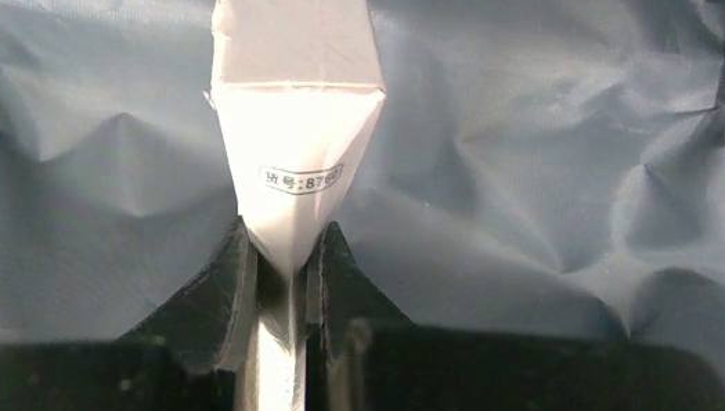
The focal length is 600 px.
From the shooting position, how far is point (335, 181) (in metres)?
0.104

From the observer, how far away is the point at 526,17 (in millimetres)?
204

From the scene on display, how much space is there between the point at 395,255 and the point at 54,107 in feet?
0.570

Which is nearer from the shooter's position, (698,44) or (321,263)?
(321,263)

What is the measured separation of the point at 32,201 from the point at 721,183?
276mm

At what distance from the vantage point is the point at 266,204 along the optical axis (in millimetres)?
106

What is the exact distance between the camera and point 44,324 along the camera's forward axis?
232 millimetres

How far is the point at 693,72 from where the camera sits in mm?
198

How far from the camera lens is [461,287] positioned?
268 millimetres

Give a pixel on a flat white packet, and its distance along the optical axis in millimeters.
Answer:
(296, 97), 88 millimeters

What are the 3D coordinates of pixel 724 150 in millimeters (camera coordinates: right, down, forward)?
(111, -18, 199)

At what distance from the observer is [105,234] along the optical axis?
0.256 metres

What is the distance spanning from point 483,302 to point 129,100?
7.08 inches

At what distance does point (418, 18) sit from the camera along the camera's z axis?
0.210 m

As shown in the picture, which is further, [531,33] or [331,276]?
[531,33]

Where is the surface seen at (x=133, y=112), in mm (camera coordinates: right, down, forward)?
(-104, -42, 257)

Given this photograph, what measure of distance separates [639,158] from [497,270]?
0.239 ft
